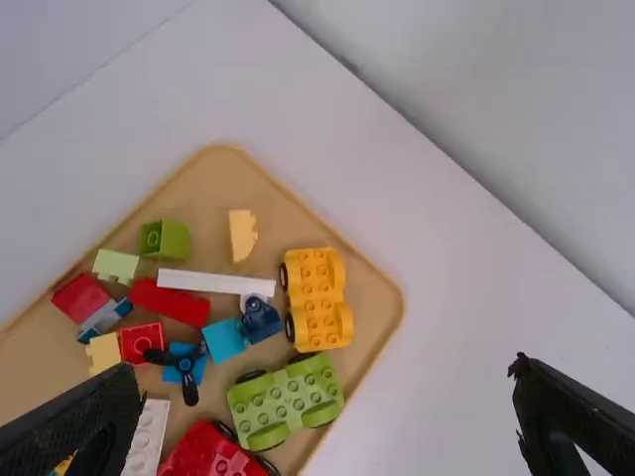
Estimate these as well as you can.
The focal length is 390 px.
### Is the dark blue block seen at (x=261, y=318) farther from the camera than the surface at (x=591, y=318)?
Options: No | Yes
No

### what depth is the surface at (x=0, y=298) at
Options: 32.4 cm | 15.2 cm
32.4 cm

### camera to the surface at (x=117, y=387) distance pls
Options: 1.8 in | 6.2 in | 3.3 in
3.3 in

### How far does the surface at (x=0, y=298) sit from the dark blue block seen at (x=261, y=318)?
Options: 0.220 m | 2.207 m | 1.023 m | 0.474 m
0.220 m

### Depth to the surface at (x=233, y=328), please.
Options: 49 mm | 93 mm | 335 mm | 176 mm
335 mm

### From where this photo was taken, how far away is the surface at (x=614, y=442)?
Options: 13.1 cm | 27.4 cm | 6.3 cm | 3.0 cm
6.3 cm

